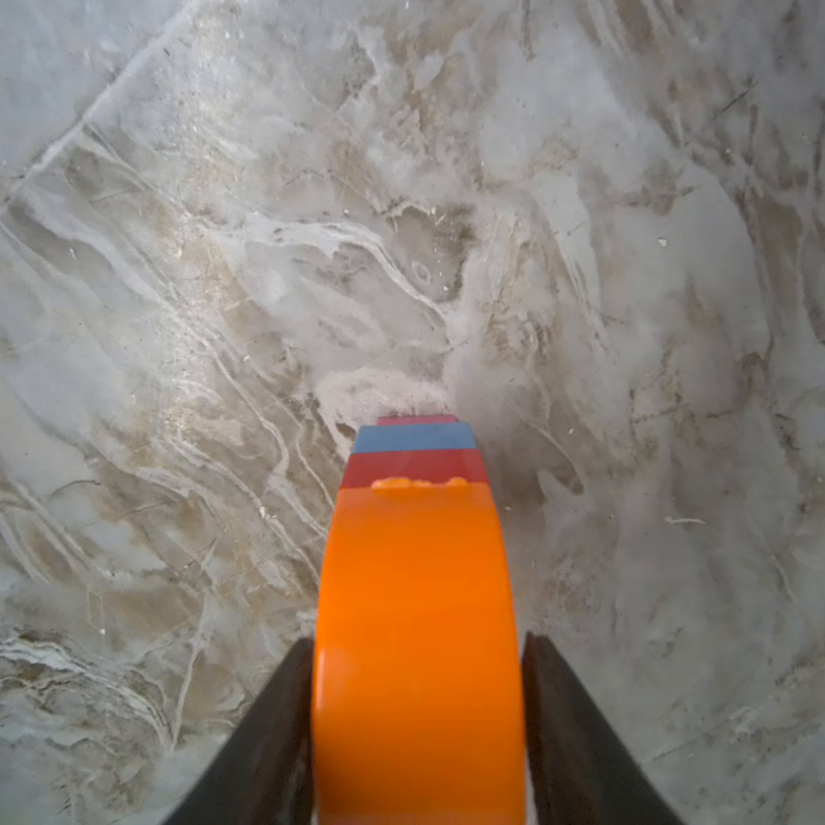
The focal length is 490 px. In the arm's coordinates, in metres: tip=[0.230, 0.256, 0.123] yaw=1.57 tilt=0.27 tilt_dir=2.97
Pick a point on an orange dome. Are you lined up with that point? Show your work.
Orange dome: at (417, 594)
Going straight down, the gripper lands at: (428, 663)
Gap right in the image ≈ -0.003 m
Gap up in the image ≈ 0.019 m
Image right, in the arm's axes = (cos(yaw), sin(yaw)) = (cos(1.57), sin(1.57)) = (0.001, 1.000)
Image up, in the arm's axes = (-sin(yaw), cos(yaw)) = (-1.000, 0.001)
Move = gap right × image right + gap up × image up = -0.003 × (0.001, 1.000) + 0.019 × (-1.000, 0.001) = (-0.019, -0.003) m
Goal = tip + move = (0.230, 0.256) + (-0.019, -0.003) = (0.211, 0.253) m
Length of the move = √((-0.019)² + (-0.003)²) = 0.019 m
Lined up (within 0.02 m)? 0.019 < 0.02, so yes
